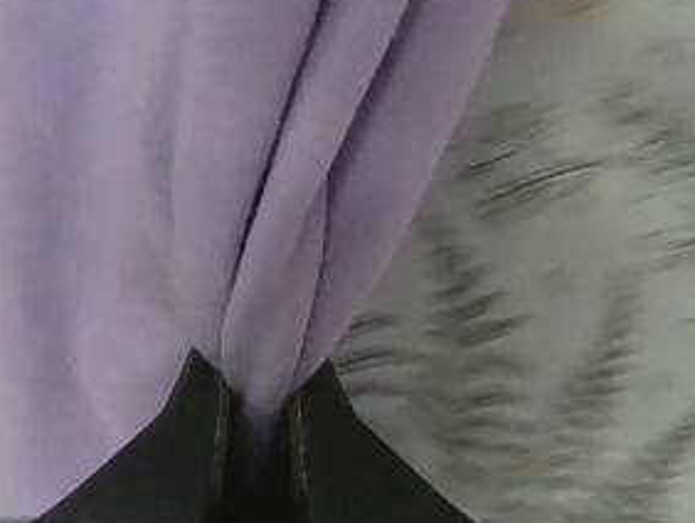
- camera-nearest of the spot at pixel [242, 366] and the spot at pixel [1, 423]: The spot at pixel [242, 366]
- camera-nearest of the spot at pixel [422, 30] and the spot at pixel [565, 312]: The spot at pixel [422, 30]
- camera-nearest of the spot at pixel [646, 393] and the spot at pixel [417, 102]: The spot at pixel [417, 102]
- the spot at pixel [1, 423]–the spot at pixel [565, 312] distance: 13 cm
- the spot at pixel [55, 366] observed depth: 21 cm
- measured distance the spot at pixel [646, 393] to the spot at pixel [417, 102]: 9 cm
